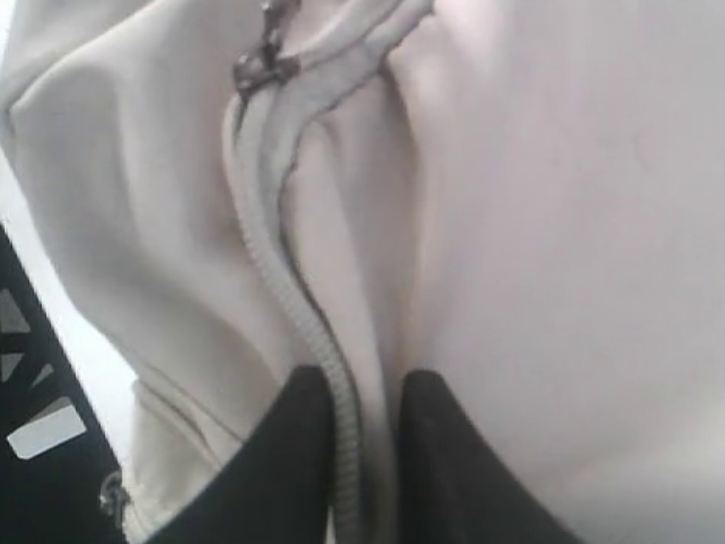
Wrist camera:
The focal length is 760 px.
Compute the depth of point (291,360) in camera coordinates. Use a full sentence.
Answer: The distance from the camera to point (291,360) is 13.7 cm.
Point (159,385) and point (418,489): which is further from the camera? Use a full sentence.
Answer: From the camera's viewpoint, the farther of point (159,385) and point (418,489) is point (159,385).
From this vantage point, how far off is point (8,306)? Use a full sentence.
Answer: In this image, the depth of point (8,306) is roughly 41.1 cm.
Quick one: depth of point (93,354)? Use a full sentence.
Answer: In camera coordinates, point (93,354) has a depth of 36.2 cm.
